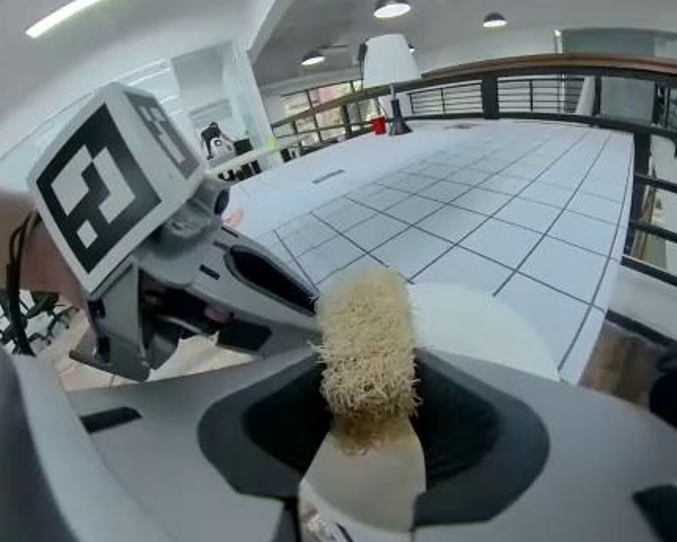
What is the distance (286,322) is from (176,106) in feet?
13.167

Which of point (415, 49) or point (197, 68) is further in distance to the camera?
point (415, 49)

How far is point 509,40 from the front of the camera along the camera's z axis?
9.655 feet

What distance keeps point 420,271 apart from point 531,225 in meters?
0.139

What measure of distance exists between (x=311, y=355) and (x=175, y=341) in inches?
4.06

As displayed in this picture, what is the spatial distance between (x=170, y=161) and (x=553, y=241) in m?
0.299

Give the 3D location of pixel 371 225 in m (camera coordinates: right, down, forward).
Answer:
(0.043, -0.060, 0.308)

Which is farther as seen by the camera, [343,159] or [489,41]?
[489,41]

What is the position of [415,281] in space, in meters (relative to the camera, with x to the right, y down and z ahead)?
(0.068, 0.011, 0.204)

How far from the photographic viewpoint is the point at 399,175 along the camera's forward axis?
1.416 feet

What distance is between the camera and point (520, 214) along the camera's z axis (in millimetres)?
222

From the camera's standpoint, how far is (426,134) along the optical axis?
0.696 m

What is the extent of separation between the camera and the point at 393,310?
0.104 meters

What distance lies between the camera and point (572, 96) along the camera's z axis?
9.283ft

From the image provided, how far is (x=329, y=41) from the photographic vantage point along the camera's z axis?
4.095 metres

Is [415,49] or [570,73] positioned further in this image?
[415,49]

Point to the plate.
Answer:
[494,321]

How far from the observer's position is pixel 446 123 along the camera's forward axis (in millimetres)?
801

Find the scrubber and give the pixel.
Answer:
(366, 346)
